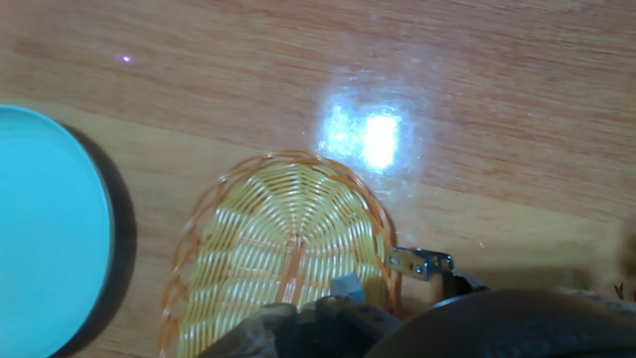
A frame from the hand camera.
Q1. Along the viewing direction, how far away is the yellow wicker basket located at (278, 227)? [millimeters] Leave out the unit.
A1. 317

